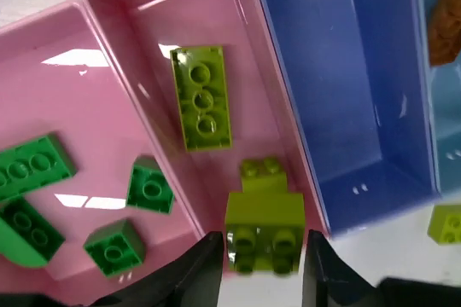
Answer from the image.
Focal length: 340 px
Quick one: the pink bin at (80, 71) or the yellow-green lego at (265, 221), which is farther out from the camera?
=> the pink bin
The yellow-green lego at (265, 221): how wide? Use centimetres.
=> 3.3 centimeters
From the camera, how far is the orange-brown lego at (458, 12)? Use centimetres.
=> 20.3 centimeters
If I'm looking through this camera, how far away is the bare darker blue bin at (350, 49)? Use centimetres.
=> 23.3 centimeters
